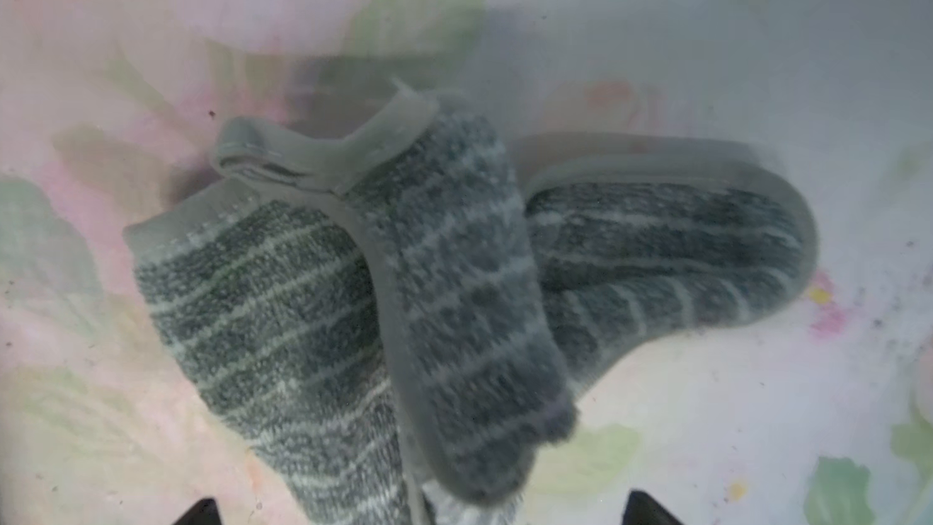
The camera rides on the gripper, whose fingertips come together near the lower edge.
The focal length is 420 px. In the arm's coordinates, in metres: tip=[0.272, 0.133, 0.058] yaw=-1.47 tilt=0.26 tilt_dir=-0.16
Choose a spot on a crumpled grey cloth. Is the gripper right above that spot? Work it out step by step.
Crumpled grey cloth: at (325, 323)
Spot straight below the gripper: (419, 457)
Gap right in the picture: about -0.025 m
Gap up in the picture: about 0.031 m
Picture right, in the arm's axes = (cos(yaw), sin(yaw)) = (cos(-1.47), sin(-1.47)) = (0.101, -0.995)
Picture up, in the arm's axes = (-sin(yaw), cos(yaw)) = (0.995, 0.101)
Move = gap right * picture right + gap up * picture up = -0.025 * (0.101, -0.995) + 0.031 * (0.995, 0.101) = (0.028, 0.028) m
Goal = tip + move = (0.272, 0.133) + (0.028, 0.028) = (0.300, 0.161) m
Distance to move = sqrt(0.028^2 + 0.028^2) = 0.040 m
Lined up (within 0.02 m)? 0.040 >= 0.02, so no
